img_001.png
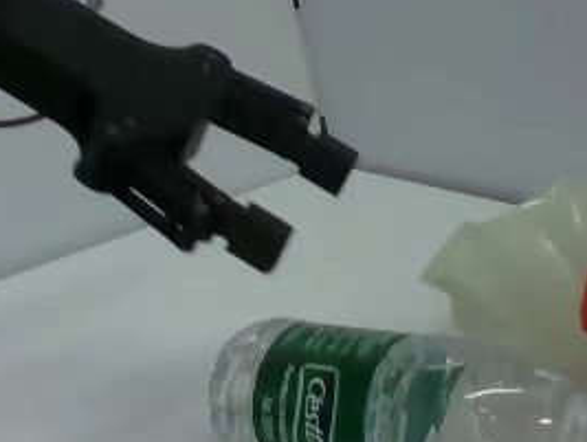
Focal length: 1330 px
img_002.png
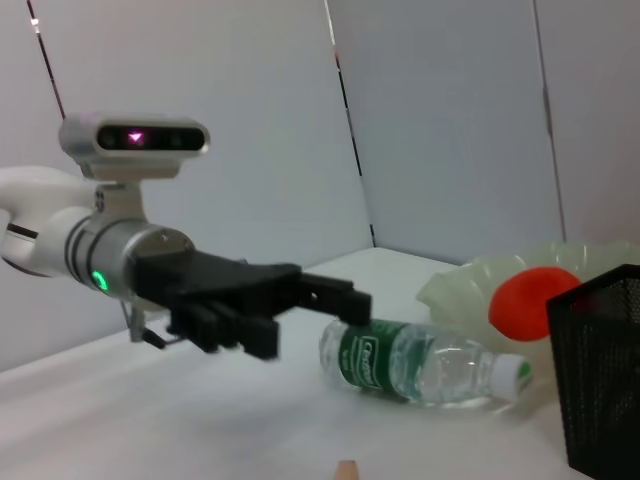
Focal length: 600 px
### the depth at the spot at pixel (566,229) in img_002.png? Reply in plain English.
About 635 mm.

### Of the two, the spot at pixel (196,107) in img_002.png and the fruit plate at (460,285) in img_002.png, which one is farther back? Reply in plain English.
The spot at pixel (196,107) in img_002.png is further away.

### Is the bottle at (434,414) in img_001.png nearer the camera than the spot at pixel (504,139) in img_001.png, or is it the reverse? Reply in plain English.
The nearer one is the bottle at (434,414) in img_001.png.

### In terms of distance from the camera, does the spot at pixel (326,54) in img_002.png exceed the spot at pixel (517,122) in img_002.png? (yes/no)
yes

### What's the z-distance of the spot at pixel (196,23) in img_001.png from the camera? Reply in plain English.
Somewhere near 939 mm.

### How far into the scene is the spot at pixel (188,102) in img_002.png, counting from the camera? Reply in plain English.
I'd estimate 848 mm.

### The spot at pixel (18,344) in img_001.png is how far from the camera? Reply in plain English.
The spot at pixel (18,344) in img_001.png sits about 774 mm away.

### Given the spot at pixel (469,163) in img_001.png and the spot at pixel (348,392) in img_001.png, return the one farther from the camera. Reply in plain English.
The spot at pixel (469,163) in img_001.png is the farther one.

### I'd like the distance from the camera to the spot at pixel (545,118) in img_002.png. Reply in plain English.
That's 613 mm.

